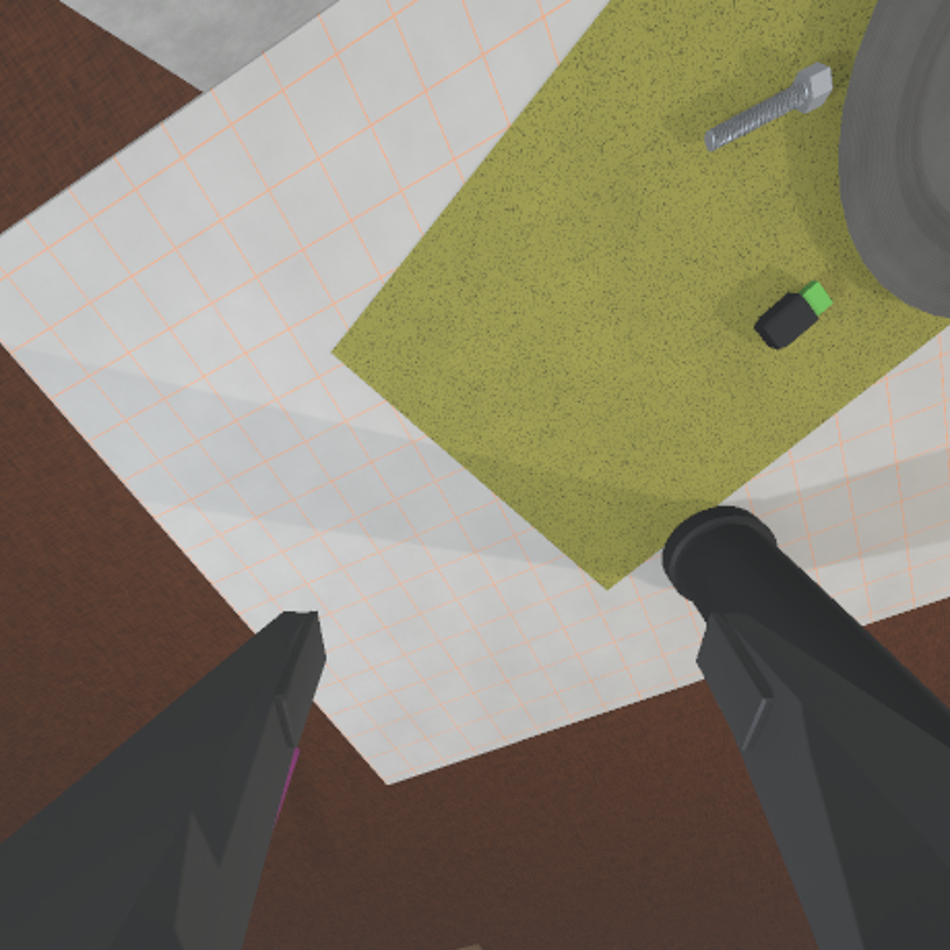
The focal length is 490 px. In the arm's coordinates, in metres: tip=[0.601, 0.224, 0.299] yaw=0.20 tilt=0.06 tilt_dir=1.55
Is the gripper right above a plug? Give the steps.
Plug: at (792, 314)
Where the gripper would land: (479, 380)
Error right in the picture ≈ 0.208 m
Error up in the picture ≈ 0.047 m
Picture right, in the arm's axes = (cos(yaw), sin(yaw)) = (cos(0.20), sin(0.20)) = (0.980, 0.199)
Picture up, in the arm's axes = (-sin(yaw), cos(yaw)) = (-0.199, 0.980)
Move = error right × picture right + error up × picture up = 0.208 × (0.980, 0.199) + 0.047 × (-0.199, 0.980) = (0.194, 0.087) m
New position = tip + move = (0.601, 0.224) + (0.194, 0.087) = (0.795, 0.311) m
Distance to move = √(0.194² + 0.087²) = 0.213 m
Lined up (within 0.02 m)? 0.213 ≥ 0.02, so no
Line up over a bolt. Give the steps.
Bolt: at (771, 108)
Where the gripper would land: (479, 380)
Error right in the picture ≈ 0.167 m
Error up in the picture ≈ 0.159 m
Picture right, in the arm's axes = (cos(yaw), sin(yaw)) = (cos(0.20), sin(0.20)) = (0.980, 0.199)
Picture up, in the arm's axes = (-sin(yaw), cos(yaw)) = (-0.199, 0.980)
Move = error right × picture right + error up × picture up = 0.167 × (0.980, 0.199) + 0.159 × (-0.199, 0.980) = (0.132, 0.189) m
New position = tip + move = (0.601, 0.224) + (0.132, 0.189) = (0.733, 0.413) m
Distance to move = √(0.132² + 0.189²) = 0.231 m
Lined up already (within 0.02 m)? 0.231 ≥ 0.02, so no
